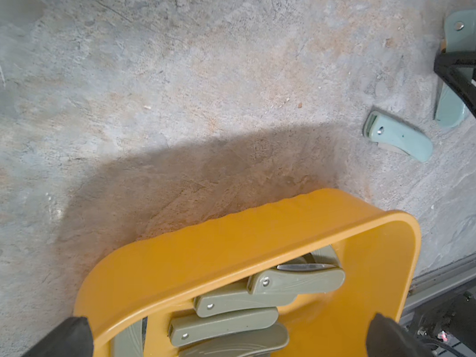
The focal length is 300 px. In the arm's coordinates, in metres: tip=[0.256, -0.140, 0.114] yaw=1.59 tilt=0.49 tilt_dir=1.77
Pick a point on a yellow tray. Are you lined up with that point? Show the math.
Yellow tray: at (148, 280)
Going straight down, the gripper lands at: (150, 187)
Error right in the image ≈ -0.014 m
Error up in the image ≈ -0.022 m
Image right, in the arm's axes = (cos(yaw), sin(yaw)) = (cos(1.59), sin(1.59)) = (-0.019, 1.000)
Image up, in the arm's axes = (-sin(yaw), cos(yaw)) = (-1.000, -0.019)
Move = error right × image right + error up × image up = -0.014 × (-0.019, 1.000) + (-0.022) × (-1.000, -0.019) = (0.022, -0.014) m
Goal = tip + move = (0.256, -0.140) + (0.022, -0.014) = (0.278, -0.154) m
Length of the move = √(0.022² + (-0.014)²) = 0.026 m
Lined up (within 0.02 m)? 0.026 ≥ 0.02, so no
